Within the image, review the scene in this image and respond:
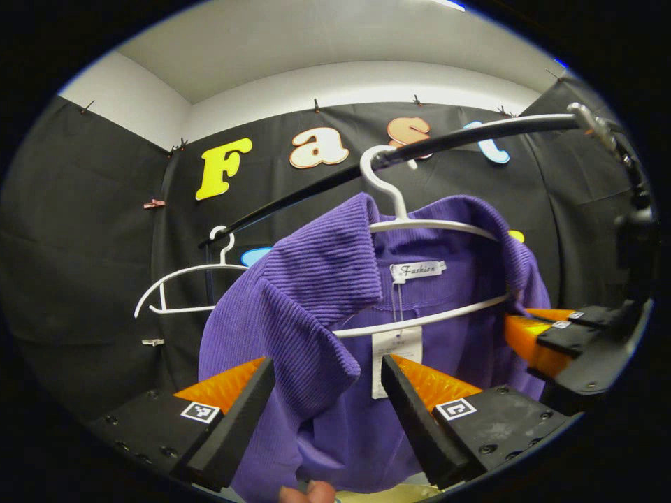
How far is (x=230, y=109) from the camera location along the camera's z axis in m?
1.27

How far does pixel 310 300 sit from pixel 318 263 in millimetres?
28

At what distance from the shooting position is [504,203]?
66.2cm

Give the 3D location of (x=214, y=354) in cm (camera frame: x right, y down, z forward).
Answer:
(-9.4, 9.2, 14.0)

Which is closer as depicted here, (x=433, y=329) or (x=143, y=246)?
(x=433, y=329)

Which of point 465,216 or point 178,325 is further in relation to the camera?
point 178,325

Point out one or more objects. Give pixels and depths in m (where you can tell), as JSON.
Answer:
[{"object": "bare hanger", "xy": [186, 283]}, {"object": "white hanger", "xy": [409, 223]}, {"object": "dark rail", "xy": [437, 143], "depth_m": 0.161}]

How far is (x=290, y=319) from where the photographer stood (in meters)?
0.14

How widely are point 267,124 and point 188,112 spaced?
1.48 m

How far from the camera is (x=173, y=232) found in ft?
2.64

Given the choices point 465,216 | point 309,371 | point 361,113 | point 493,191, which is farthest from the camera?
point 361,113

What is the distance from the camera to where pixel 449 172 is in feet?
2.33

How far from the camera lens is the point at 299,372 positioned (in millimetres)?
140

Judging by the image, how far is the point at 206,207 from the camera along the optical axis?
2.655 ft

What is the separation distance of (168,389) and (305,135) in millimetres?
1429

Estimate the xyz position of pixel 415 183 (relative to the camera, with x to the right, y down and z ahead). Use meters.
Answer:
(0.285, -0.274, 0.725)

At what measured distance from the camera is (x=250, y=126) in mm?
867

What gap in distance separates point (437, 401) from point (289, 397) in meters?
0.12
